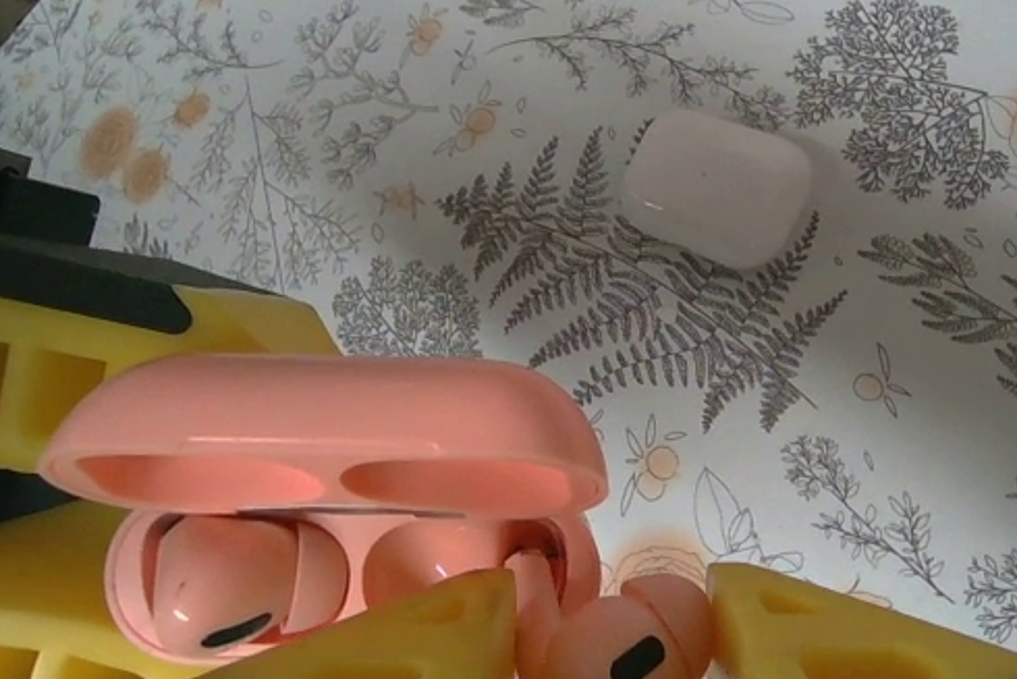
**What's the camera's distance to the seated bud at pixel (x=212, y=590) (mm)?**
roughly 89mm

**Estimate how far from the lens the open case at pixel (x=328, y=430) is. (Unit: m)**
roughly 0.081m

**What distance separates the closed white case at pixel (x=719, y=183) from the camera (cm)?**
roughly 25.7cm

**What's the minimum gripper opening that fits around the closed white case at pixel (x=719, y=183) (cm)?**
roughly 5.7cm

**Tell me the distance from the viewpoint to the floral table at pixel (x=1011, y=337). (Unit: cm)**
roughly 23.0cm

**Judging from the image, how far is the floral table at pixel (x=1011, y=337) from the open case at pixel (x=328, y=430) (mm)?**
roughly 207mm

